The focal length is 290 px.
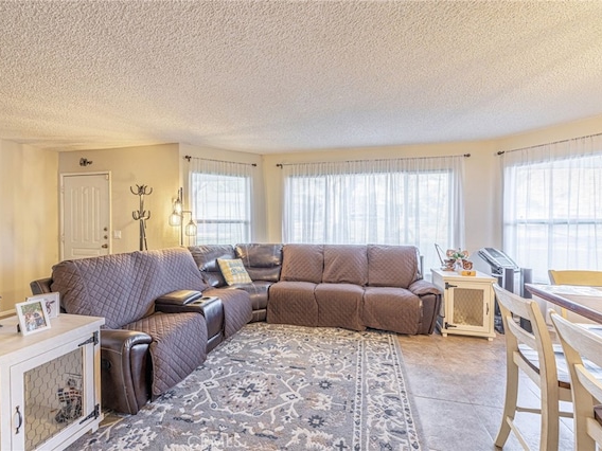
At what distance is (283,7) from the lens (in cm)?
151

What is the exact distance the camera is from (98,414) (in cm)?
174

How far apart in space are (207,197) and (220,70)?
265 cm

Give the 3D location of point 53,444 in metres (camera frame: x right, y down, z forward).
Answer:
(-1.30, 1.14, 1.48)

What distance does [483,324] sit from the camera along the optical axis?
330 centimetres

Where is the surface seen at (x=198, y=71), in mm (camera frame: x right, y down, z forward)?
(-772, -1163, 2161)

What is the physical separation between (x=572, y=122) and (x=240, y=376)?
15.0ft

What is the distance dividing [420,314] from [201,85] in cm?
320

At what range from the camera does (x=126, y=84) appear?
235 centimetres

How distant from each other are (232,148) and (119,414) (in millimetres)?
3715

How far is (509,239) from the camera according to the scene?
4101mm

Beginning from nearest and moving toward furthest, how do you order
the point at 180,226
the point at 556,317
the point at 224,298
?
1. the point at 556,317
2. the point at 224,298
3. the point at 180,226

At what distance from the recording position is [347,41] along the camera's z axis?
1.82 metres

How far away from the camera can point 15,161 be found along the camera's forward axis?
413 centimetres

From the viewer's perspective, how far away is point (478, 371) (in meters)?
2.56

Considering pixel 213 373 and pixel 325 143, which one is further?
pixel 325 143

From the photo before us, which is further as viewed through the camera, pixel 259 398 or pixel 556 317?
pixel 259 398

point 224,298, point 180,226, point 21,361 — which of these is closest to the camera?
point 21,361

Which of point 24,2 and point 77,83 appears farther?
point 77,83

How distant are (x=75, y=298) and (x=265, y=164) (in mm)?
3557

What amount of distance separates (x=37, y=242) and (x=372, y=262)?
5.18m

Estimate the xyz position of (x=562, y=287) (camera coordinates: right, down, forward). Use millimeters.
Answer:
(1768, 420, 2019)

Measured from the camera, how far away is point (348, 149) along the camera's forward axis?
4728 millimetres
